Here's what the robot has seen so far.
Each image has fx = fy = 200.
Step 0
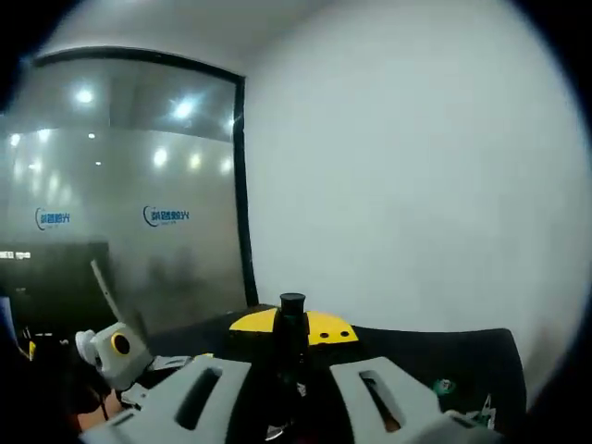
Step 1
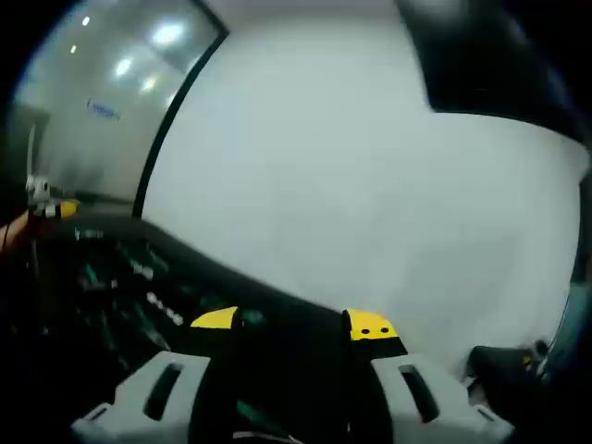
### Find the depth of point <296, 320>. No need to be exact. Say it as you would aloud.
four hundred seventy-two millimetres

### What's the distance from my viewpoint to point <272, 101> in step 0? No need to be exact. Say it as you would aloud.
nine hundred fifty millimetres

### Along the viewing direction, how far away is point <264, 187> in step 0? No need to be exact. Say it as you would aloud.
one thousand eleven millimetres

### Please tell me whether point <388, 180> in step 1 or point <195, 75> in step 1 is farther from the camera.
point <195, 75> in step 1

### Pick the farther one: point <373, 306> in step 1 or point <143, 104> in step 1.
point <143, 104> in step 1

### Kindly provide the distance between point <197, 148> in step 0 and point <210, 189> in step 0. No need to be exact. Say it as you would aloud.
two hundred forty-seven millimetres

